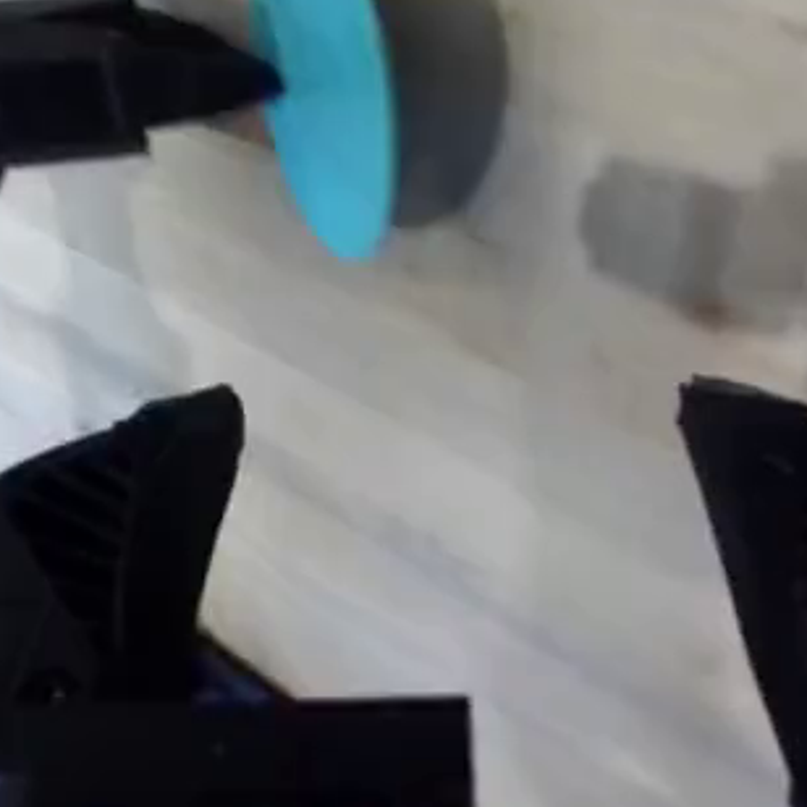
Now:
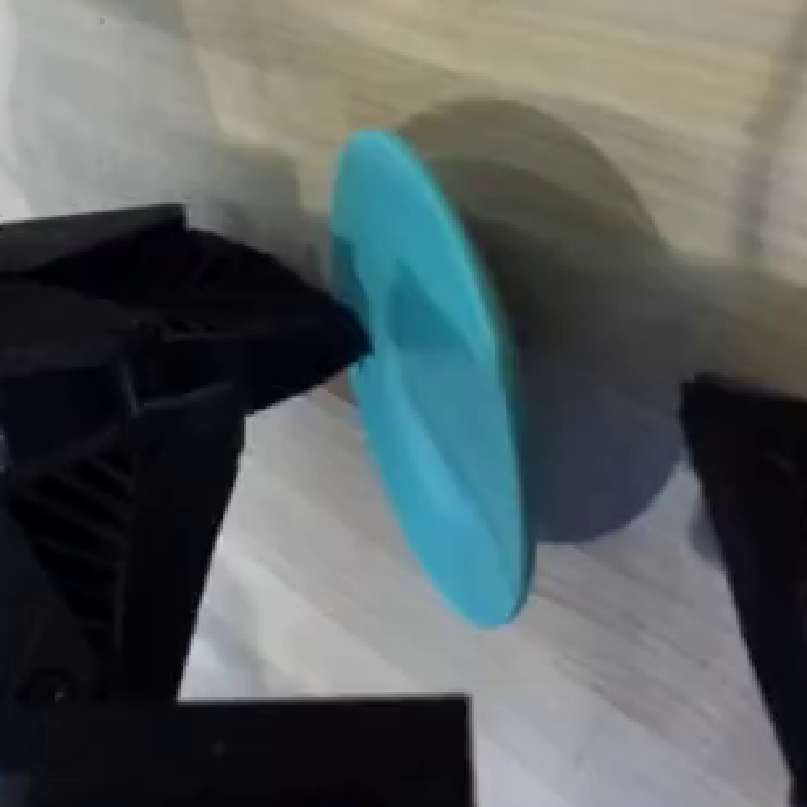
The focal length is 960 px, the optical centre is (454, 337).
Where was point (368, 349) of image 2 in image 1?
[282, 92]
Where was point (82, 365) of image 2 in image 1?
[85, 58]
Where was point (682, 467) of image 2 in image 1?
[512, 147]
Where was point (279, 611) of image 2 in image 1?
[210, 352]
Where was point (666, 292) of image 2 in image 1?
[499, 14]
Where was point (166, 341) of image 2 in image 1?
[144, 50]
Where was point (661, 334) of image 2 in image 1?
[496, 46]
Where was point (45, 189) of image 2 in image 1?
hidden
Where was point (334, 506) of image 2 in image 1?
[258, 243]
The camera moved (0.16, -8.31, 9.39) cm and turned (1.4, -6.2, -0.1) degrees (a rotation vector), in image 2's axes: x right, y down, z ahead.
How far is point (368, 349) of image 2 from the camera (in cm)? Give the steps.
Match in image 1: (282, 92)
Lens distortion: small
Without the rotation = (282, 92) rotated by (-1.4, 6.2, 0.1) degrees = (389, 120)
Shift in y = 120 − 349 = -229 px
Pixels from centre = 120 − 337 = -217 px
Depth = (focal length × move down − pixels from centre × move ahead) / shift = (960 × (-8.31) − (-217) × 9.39) / (-229) = (-7977.6 − (-2037.63)) / (-229) = -5939.97 / (-229) = 25.9 cm
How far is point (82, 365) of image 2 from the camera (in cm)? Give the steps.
Match in image 1: (85, 58)
Lens distortion: small
Without the rotation = (85, 58) rotated by (-1.4, 6.2, 0.1) degrees = (202, 92)
Shift in y = 92 − 365 = -273 px
Pixels from centre = 92 − 337 = -245 px
Depth = (focal length × move down − pixels from centre × move ahead) / shift = (960 × (-8.31) − (-245) × 9.39) / (-273) = (-7977.6 − (-2300.55)) / (-273) = -5677.05 / (-273) = 20.8 cm
